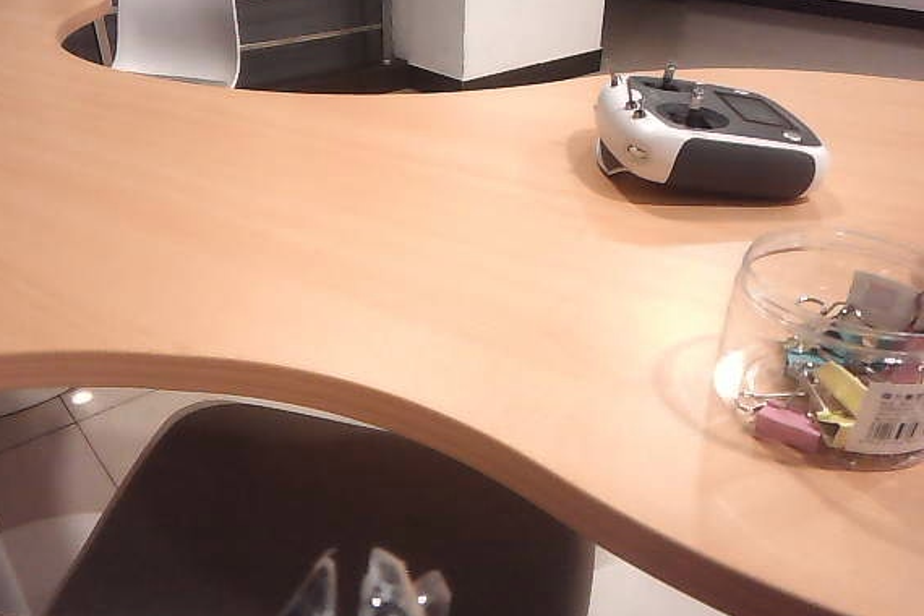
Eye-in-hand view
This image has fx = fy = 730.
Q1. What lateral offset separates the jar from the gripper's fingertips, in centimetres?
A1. 17.1 to the right

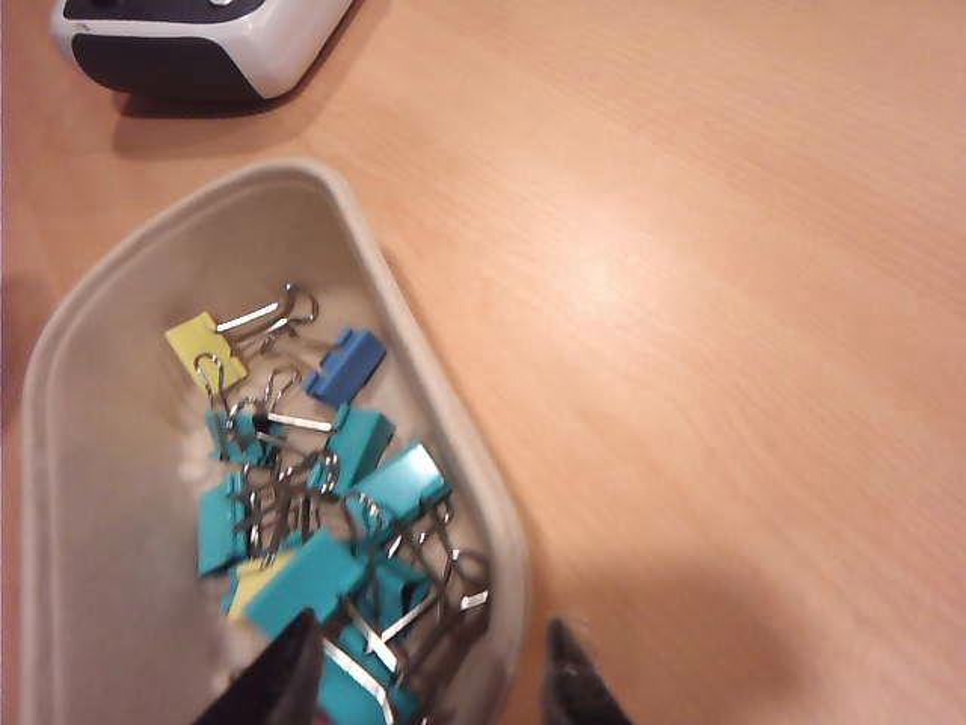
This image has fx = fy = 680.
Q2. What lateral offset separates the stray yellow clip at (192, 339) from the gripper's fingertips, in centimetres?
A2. 9.8 to the left

